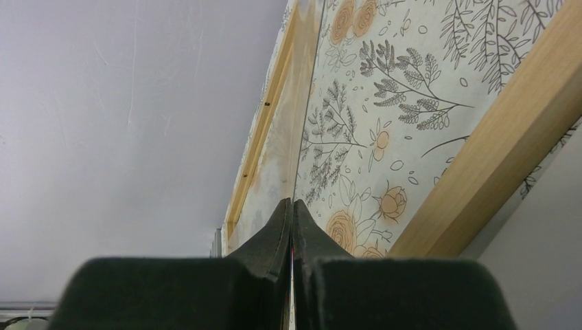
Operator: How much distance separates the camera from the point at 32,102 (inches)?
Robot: Its depth is about 19.8 in.
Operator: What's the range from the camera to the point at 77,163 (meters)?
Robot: Around 0.571 m.
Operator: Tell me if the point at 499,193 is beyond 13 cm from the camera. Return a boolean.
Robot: false
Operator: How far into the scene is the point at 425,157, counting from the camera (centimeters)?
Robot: I'd estimate 13.9 cm.
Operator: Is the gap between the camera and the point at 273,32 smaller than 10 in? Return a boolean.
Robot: false
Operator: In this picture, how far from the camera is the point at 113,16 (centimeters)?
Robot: Depth: 46.2 cm.
